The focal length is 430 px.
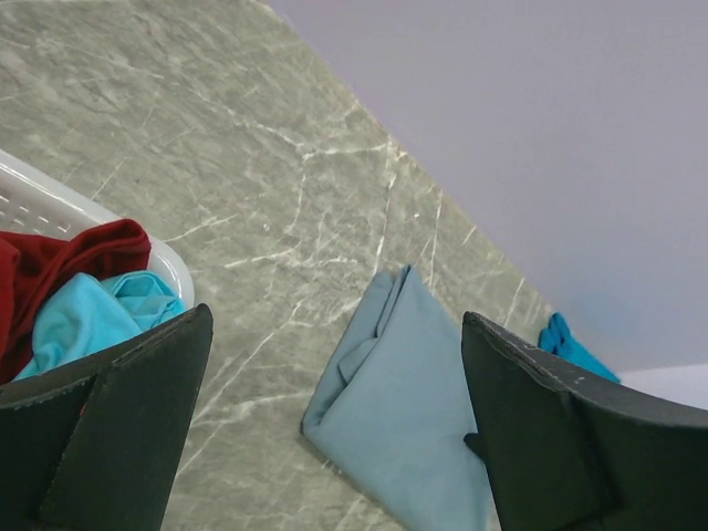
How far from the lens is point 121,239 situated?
0.23m

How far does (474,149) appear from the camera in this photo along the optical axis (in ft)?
2.05

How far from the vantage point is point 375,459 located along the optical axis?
1.493 ft

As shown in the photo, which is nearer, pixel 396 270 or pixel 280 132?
pixel 280 132

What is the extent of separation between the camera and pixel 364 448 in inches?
17.68

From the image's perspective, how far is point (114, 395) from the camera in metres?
0.09

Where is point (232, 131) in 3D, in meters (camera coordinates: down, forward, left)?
(-0.145, 0.457, 0.127)

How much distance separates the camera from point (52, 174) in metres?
0.33

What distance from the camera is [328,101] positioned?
1.870ft

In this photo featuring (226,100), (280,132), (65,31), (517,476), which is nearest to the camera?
(517,476)

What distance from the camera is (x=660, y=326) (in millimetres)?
781

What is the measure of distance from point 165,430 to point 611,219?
69.4 centimetres

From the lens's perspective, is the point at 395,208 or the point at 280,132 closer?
the point at 280,132

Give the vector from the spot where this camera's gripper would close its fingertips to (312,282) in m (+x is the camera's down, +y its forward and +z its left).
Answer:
(-0.002, 0.320, 0.037)

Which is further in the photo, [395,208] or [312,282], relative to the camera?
[395,208]

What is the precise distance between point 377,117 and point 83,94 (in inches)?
15.05

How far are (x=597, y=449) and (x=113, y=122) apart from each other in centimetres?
42.7

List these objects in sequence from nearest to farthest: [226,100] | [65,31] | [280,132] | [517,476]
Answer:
[517,476] → [65,31] → [226,100] → [280,132]

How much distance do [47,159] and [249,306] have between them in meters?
0.20

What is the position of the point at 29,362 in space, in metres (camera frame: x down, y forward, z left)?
(0.048, 0.217, 0.164)

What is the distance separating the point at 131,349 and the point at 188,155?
0.35 meters

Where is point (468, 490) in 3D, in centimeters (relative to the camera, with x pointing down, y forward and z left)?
(27.2, 52.6, -14.2)

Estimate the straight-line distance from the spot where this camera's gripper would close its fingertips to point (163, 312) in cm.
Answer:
14.1

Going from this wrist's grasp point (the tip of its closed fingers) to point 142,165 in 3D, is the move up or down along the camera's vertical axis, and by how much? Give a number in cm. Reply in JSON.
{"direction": "up", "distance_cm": 10.9}

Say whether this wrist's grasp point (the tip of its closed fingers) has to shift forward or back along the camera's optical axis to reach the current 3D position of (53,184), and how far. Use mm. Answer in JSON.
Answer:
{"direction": "forward", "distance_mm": 88}

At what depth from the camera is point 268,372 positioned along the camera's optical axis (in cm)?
40.6

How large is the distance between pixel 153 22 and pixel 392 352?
0.43m
